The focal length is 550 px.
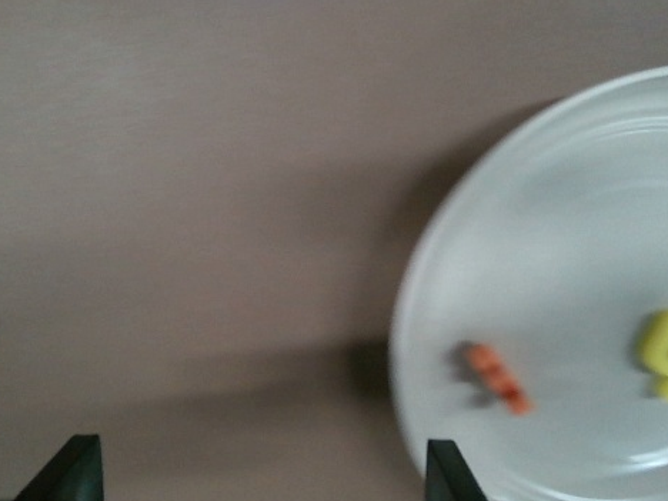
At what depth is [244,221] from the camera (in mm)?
218

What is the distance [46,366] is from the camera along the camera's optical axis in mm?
232

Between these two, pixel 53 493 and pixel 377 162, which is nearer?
pixel 53 493

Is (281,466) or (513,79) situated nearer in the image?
(513,79)

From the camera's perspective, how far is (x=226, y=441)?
239 mm

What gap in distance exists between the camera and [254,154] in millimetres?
213

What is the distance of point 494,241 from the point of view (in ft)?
0.699

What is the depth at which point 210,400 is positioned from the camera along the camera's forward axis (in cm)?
23.5

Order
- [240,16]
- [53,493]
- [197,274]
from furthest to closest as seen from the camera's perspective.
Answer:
[197,274], [240,16], [53,493]

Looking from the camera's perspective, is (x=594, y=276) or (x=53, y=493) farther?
(x=594, y=276)

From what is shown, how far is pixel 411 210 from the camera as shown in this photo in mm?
217

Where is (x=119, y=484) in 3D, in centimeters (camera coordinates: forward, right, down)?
(24.4, -9.7, 10.6)

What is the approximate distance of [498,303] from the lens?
0.721 ft

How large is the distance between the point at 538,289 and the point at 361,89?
0.339 ft

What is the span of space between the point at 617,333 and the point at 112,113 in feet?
0.711

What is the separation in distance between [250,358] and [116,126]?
0.355 feet

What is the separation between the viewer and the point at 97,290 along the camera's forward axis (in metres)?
0.224

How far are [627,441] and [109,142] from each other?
9.60 inches

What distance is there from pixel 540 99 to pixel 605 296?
0.081 m

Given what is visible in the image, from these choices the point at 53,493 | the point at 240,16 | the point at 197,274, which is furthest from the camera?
the point at 197,274

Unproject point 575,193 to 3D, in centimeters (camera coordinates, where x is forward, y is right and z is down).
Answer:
(21.1, 9.0, -2.1)

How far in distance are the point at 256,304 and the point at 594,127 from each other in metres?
0.143

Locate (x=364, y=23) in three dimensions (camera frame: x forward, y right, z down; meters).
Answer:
(0.203, 0.011, -0.083)
